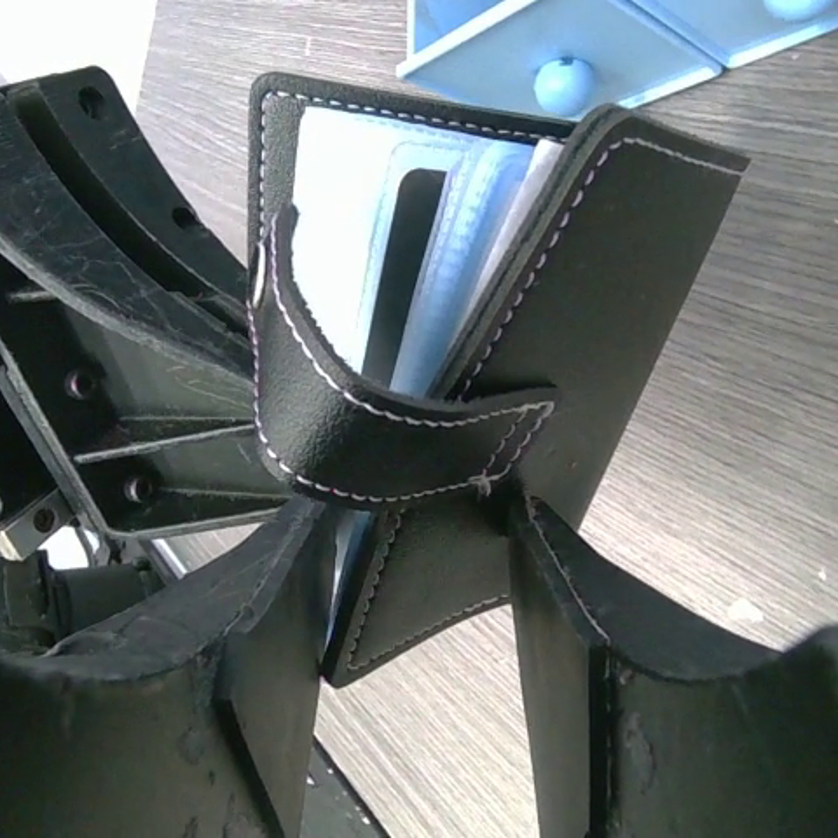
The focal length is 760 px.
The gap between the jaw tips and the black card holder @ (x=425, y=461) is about 41 mm.
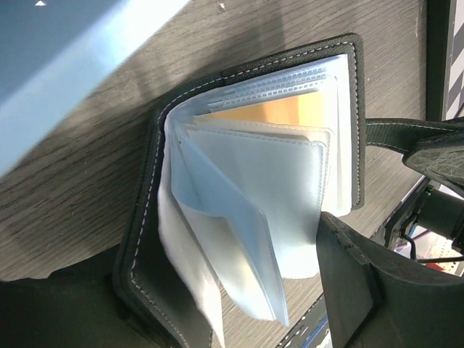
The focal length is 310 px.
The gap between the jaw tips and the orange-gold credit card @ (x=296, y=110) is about 54 mm.
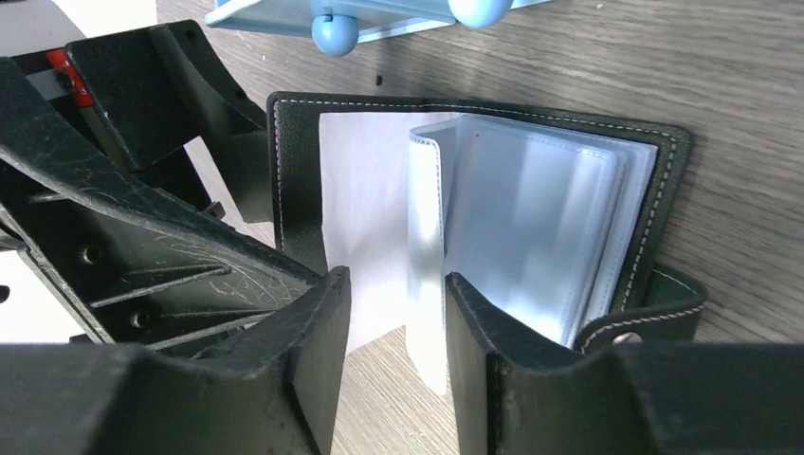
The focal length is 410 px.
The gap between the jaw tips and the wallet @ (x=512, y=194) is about 51 mm.
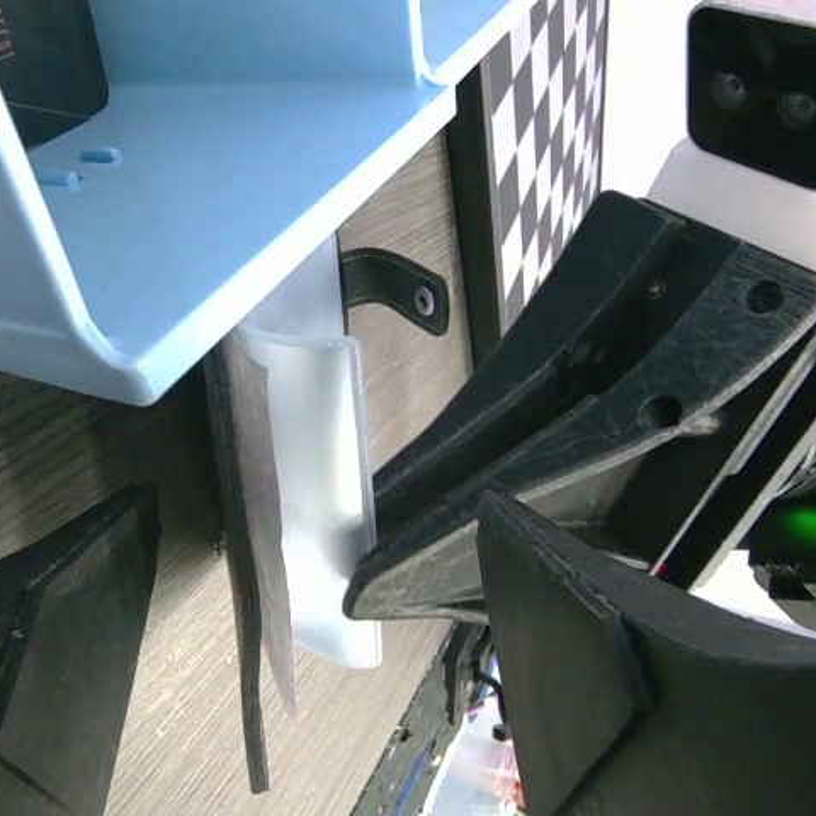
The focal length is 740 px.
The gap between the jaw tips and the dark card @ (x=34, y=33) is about 94 mm.
